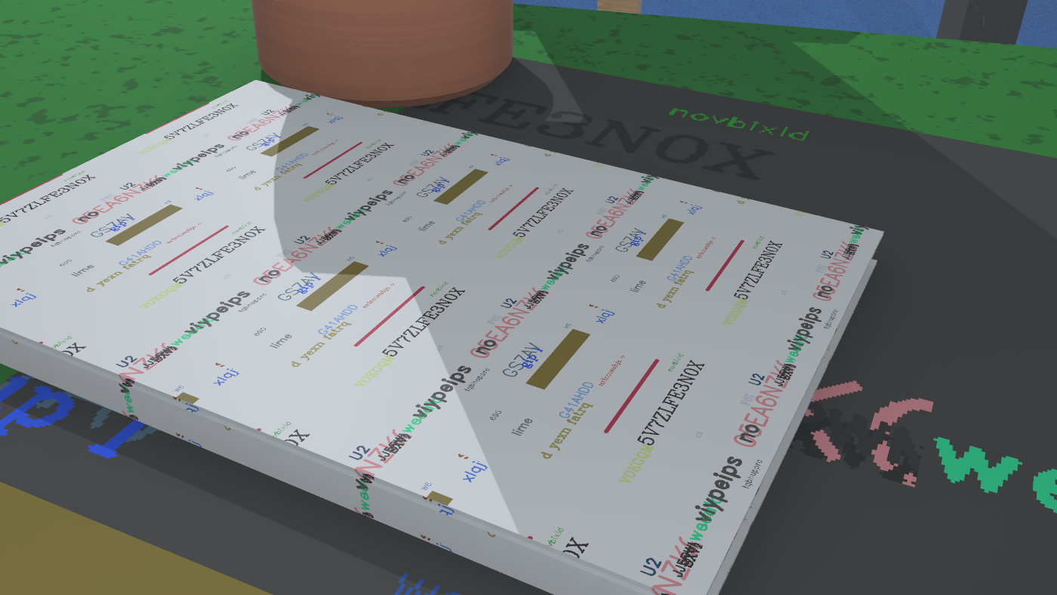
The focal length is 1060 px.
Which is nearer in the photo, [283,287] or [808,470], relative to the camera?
[808,470]

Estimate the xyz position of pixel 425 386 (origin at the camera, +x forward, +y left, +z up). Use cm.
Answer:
(19.8, 1.9, -1.7)

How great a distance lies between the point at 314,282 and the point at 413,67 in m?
0.116

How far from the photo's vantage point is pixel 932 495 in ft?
0.621

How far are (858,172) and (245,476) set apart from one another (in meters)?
0.194

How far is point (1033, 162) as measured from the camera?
308 millimetres

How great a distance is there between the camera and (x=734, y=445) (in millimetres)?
185

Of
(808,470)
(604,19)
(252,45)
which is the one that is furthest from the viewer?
(604,19)

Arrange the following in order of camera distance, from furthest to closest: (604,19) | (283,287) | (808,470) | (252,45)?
1. (604,19)
2. (252,45)
3. (283,287)
4. (808,470)

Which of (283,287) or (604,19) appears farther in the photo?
(604,19)

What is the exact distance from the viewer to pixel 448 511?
172mm

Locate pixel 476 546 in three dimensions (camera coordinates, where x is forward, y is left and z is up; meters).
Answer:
(0.171, 0.008, -0.040)

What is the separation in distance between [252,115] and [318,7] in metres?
0.039

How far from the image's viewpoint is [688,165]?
0.987 ft

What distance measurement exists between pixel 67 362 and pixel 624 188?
0.136 m

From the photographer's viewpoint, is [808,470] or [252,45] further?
[252,45]

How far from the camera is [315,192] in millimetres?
262

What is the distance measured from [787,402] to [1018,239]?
11.1 cm

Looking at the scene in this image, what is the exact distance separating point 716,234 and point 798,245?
0.019m

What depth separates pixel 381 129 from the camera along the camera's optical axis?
0.295 metres

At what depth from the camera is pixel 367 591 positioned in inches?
6.60

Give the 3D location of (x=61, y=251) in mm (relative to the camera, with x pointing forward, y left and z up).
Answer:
(236, 104, 10)

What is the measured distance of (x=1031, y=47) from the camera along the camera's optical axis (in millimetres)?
394
